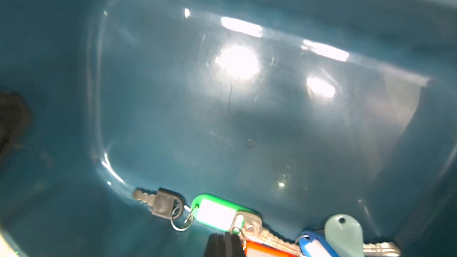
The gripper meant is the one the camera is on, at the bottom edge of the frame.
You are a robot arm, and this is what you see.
Prompt: Is the silver key at (x=166, y=203) to the gripper's left or to its right? Use a full sentence.
Response: The side of the gripper that the silver key at (x=166, y=203) is on is the left.

Prompt: sideways move needed to align with the green-tagged key at (x=213, y=210)? Use a full sentence.
Response: The lateral move that lines the hand up with the green-tagged key at (x=213, y=210) is 0.008 m left.

Prompt: How far off is the green-tagged key at (x=213, y=210) from whoever took this picture? Use a full sentence.
Response: Relative to the camera, the green-tagged key at (x=213, y=210) sits at a depth of 0.157 m.

Prompt: The silver key at (x=166, y=203): how far in front of the fingers, along the direction the hand points? Use a full sentence.
Response: Along the tool axis, the silver key at (x=166, y=203) sits beyond the tool tip by 0.056 m.

